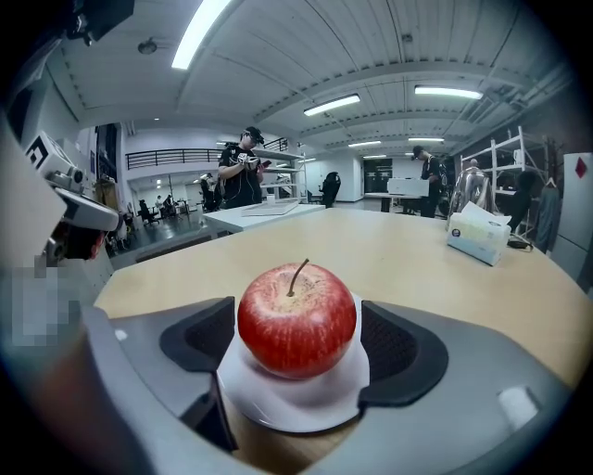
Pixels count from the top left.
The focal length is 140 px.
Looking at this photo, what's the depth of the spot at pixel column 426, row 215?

5.7 feet

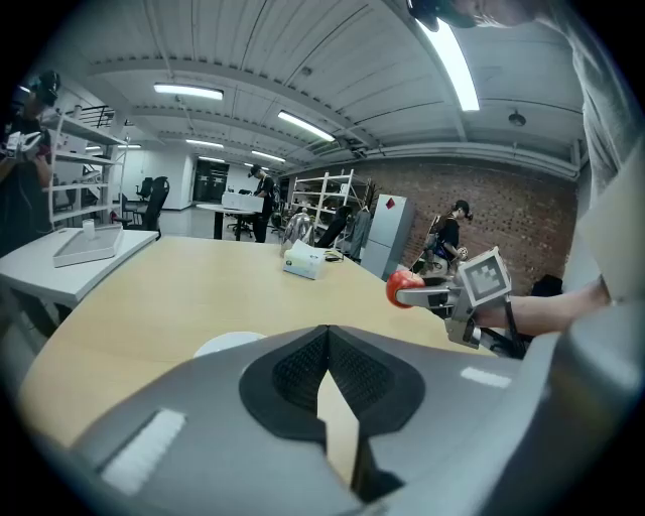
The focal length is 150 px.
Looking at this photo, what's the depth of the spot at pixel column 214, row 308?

0.9 feet

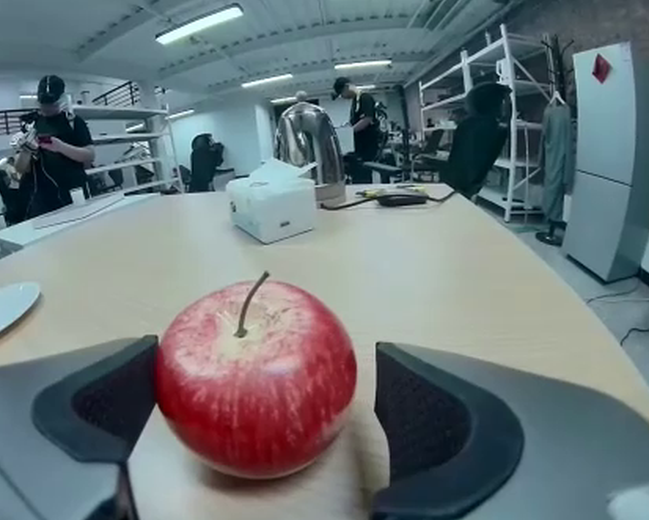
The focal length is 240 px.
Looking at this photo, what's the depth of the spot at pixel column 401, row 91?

15.9 feet

